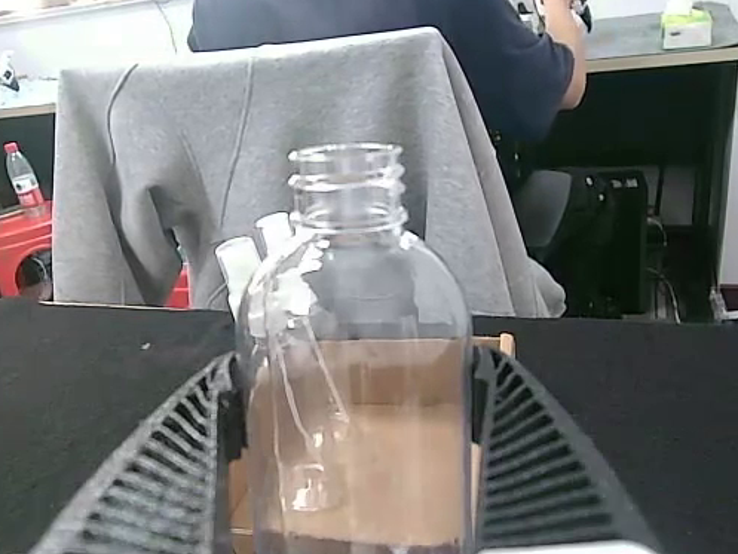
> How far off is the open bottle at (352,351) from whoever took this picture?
0.119 metres
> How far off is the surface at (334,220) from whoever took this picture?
0.121 metres
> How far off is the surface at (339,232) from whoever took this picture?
0.121 metres
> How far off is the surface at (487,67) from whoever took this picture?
0.710 metres
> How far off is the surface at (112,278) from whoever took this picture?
0.719 metres
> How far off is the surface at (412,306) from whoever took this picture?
0.121 metres
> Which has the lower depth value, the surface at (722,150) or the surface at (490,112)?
the surface at (490,112)
